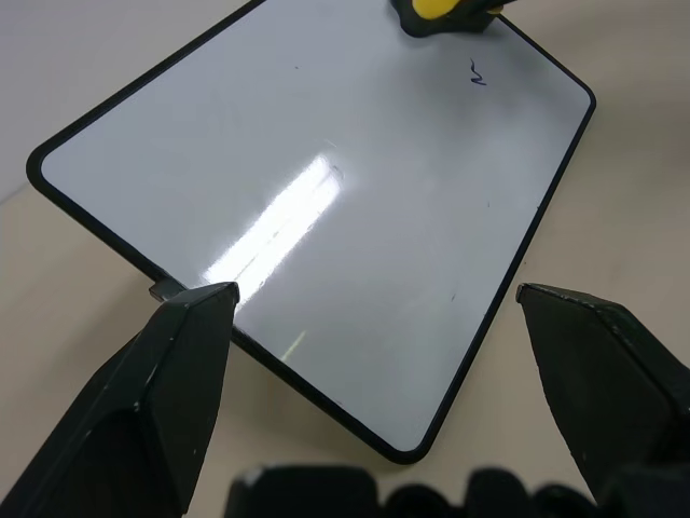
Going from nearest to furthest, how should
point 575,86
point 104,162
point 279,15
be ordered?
1. point 104,162
2. point 279,15
3. point 575,86

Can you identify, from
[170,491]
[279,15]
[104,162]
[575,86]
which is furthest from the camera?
[575,86]

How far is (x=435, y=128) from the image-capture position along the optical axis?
8.27 inches

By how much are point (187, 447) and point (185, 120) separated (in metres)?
0.129

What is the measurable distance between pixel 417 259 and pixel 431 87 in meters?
0.098

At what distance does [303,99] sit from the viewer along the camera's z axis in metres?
0.186

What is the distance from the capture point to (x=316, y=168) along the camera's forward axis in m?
0.177

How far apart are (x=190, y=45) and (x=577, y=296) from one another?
0.172 metres

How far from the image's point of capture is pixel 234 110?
0.171 meters

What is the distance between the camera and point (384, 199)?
186mm

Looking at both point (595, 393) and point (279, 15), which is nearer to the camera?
point (595, 393)

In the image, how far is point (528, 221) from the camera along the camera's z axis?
0.698ft

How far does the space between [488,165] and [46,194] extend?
0.189m

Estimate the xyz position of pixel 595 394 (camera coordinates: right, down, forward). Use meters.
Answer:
(0.044, 0.023, 0.074)

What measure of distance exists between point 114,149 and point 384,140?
0.364 feet

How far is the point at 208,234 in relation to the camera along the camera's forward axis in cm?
14.9

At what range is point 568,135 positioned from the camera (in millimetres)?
250

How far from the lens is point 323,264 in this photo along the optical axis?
0.164 metres

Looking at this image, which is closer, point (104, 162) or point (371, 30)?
point (104, 162)

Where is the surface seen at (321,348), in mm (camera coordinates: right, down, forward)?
(-8, 31, 152)

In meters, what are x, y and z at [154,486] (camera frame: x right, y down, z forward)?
(-0.029, 0.035, 0.065)

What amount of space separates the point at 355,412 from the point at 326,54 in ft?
0.524

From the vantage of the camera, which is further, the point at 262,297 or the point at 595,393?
the point at 262,297
